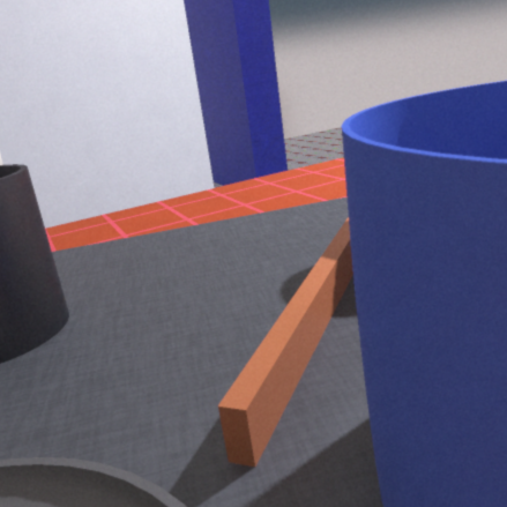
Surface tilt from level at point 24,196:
90 deg
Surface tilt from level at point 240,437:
90 deg
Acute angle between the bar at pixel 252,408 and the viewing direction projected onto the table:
25 deg
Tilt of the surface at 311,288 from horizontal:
1 deg
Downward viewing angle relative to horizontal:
20 deg
